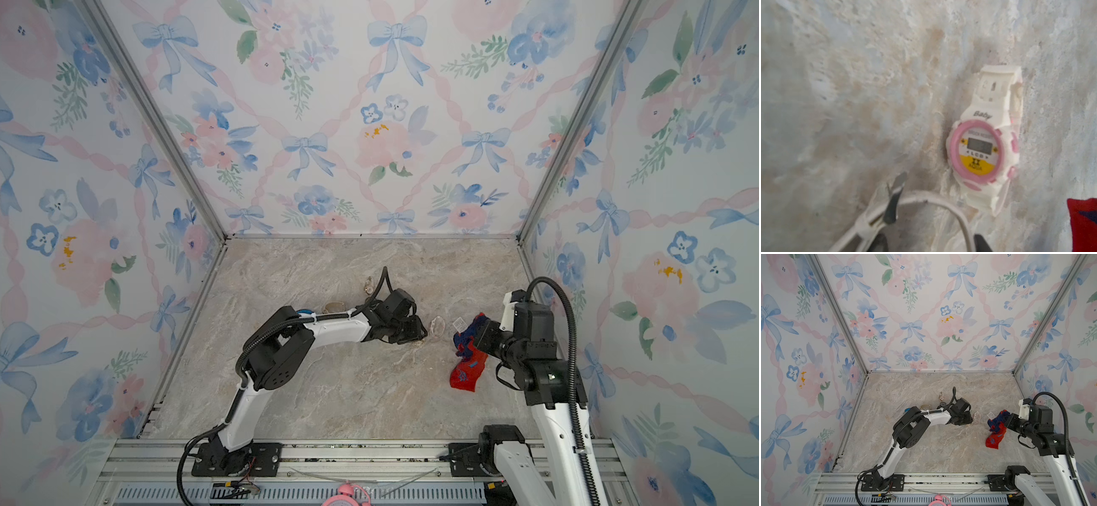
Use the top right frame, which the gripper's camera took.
How far away from the viewer does the watch near (983, 150) sit?
4.0 in
Not the pixel distance, the real one: how far is the watch near (983, 150) from point (779, 120)?
3.0 in
depth check: point (845, 214) vs point (934, 191), which is farther
Point (934, 191)
Distance of point (938, 157) from the lens?
4.5 in
What's the distance to point (1049, 65) from the camera position?
6.8 in
what depth is point (779, 120) at
2.8 in
which is deeper point (1026, 229) or point (893, 15)
Point (1026, 229)
